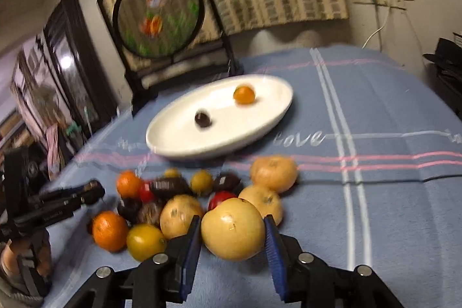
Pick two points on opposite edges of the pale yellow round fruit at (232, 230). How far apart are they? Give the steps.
Physical size ≈ 3.6 cm
Opposite edges: (226, 200), (239, 261)
Size in pixels = sqrt((239 - 226)^2 + (261 - 200)^2) = 62 px
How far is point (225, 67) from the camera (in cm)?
48.7
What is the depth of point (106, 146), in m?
0.44
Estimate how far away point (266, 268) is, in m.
0.14
